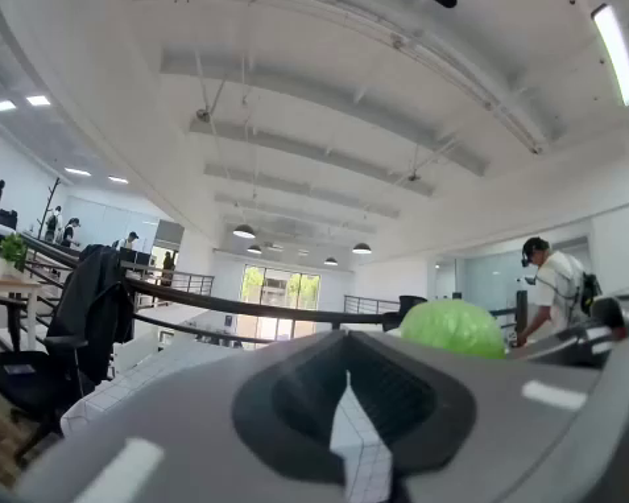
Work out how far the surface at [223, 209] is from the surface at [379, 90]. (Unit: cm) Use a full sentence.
The distance from the surface at [223, 209] to the surface at [379, 90] is 564.0 centimetres.
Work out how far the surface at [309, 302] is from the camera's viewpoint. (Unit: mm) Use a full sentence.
The camera sees the surface at [309, 302] at a depth of 6679 millimetres.
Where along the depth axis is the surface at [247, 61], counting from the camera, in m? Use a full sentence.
From the viewpoint of this photo, the surface at [247, 61] is 1.821 metres away.
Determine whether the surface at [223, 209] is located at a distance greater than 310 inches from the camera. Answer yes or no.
No
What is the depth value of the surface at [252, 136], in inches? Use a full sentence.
The surface at [252, 136] is at a depth of 131.8 inches.
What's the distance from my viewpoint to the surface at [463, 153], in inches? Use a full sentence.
From where the picture was taken, the surface at [463, 153] is about 105.0 inches away.
